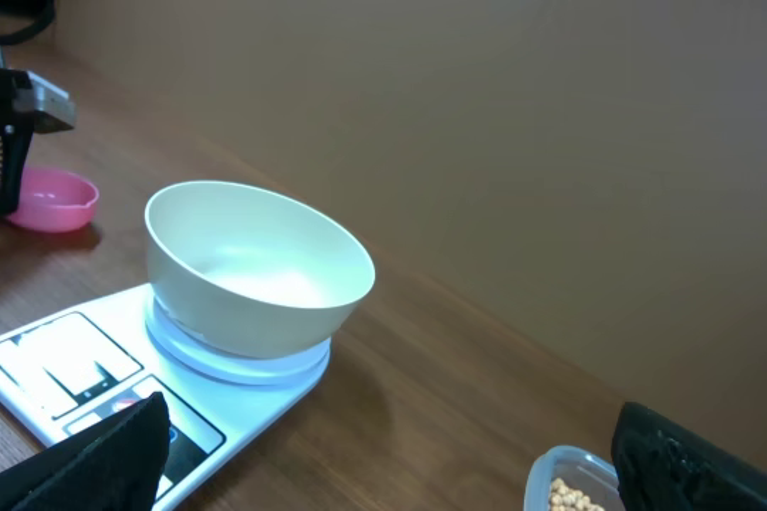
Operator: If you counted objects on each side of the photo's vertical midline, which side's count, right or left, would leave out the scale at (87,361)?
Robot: right
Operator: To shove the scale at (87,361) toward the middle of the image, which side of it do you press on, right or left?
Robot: left
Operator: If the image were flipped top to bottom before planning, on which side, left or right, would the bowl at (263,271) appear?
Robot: left
